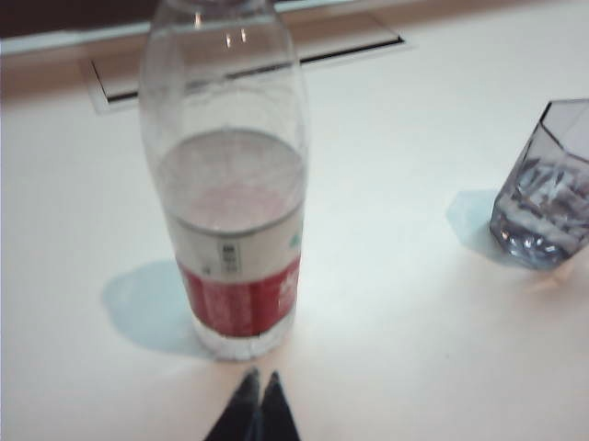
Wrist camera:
Let me know the depth of the surface at (147, 274). Use cm. Leave out the unit.
29.4

Distance of the surface at (544, 252) relative to the surface at (310, 277)? Use cm. Leave out the unit.
17.2

Along the viewing direction, how far away is the surface at (544, 252)? Use cm. Leave out the unit.
30.6

The surface at (506, 186): more than 50 cm from the lens or not? Yes or no?
no

dist the surface at (147, 274) to the surface at (506, 186)? Use cm. Leave out the unit.
26.4

